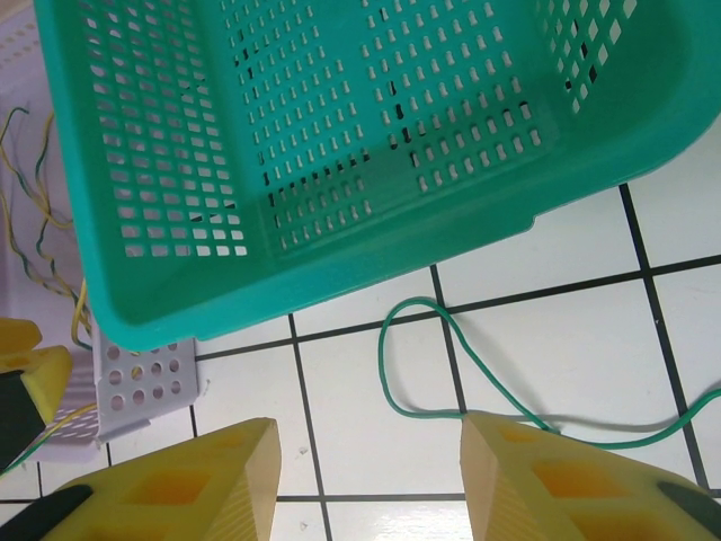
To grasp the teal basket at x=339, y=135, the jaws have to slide left.
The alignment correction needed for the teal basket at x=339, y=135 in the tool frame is 1.6 centimetres to the left and 2.7 centimetres up.
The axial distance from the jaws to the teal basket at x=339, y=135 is 21.6 centimetres.
